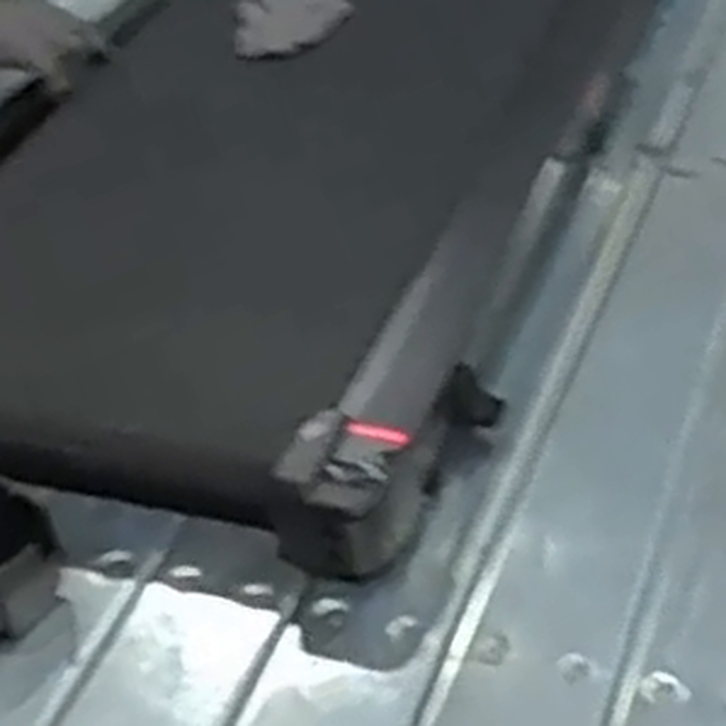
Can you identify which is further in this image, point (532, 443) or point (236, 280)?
point (236, 280)

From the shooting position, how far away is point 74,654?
2.957ft

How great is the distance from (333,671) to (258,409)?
12.21 inches

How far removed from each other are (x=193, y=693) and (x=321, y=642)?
81mm

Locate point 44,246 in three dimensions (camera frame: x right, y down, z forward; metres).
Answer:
(-0.258, -0.096, 1.204)

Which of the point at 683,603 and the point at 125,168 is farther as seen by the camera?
the point at 125,168

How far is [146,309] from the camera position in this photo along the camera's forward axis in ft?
3.887

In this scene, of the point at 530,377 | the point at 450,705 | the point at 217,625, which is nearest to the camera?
the point at 450,705

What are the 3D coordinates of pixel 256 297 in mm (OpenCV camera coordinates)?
(-86, -53, 1187)

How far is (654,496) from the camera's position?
931 millimetres

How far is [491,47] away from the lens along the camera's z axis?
1317 millimetres

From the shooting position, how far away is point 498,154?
1.213 meters

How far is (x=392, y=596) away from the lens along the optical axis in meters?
0.909

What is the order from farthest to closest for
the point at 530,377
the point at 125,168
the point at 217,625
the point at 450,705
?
the point at 125,168, the point at 530,377, the point at 217,625, the point at 450,705

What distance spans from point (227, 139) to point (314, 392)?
0.277 m

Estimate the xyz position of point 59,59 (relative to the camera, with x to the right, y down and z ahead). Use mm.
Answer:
(-270, -271, 1308)

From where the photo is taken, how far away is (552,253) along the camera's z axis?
44.52 inches

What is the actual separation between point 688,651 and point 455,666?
13.3cm

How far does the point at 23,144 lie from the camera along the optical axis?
126.8cm

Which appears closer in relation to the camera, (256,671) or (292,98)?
(256,671)

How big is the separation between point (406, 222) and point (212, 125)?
21.1 cm

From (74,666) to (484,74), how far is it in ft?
2.150

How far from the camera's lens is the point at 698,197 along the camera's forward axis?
1.179 m
